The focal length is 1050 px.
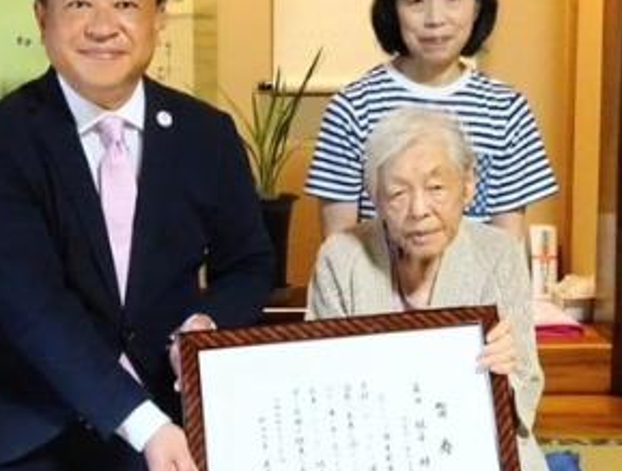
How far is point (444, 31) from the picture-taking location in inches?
83.4

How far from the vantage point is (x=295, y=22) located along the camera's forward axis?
3722 mm

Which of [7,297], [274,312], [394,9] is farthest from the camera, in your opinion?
[274,312]

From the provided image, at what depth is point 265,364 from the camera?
1.75 meters

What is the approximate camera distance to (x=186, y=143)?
188 cm

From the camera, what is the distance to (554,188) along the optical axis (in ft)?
7.71

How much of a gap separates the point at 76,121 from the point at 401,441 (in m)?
0.78

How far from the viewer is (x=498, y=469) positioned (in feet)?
5.82

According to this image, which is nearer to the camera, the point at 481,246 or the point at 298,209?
the point at 481,246

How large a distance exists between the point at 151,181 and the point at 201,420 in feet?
1.41

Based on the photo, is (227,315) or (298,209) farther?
(298,209)

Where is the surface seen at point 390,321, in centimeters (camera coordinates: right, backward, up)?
(13, -176, -14)

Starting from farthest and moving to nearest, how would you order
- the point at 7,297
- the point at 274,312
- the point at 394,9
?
the point at 274,312, the point at 394,9, the point at 7,297

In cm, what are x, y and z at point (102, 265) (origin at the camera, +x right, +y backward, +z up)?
(-37, -183, -5)

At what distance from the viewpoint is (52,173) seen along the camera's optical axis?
180 cm

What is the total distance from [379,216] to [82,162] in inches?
21.1

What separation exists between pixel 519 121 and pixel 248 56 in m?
1.69

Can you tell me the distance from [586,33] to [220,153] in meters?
2.10

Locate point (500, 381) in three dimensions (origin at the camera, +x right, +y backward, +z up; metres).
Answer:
(0.32, -1.78, -0.25)

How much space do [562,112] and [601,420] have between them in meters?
1.31

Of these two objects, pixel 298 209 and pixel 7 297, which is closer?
pixel 7 297

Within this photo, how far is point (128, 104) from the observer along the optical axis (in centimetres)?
184

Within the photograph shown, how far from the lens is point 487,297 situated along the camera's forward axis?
1.92 metres
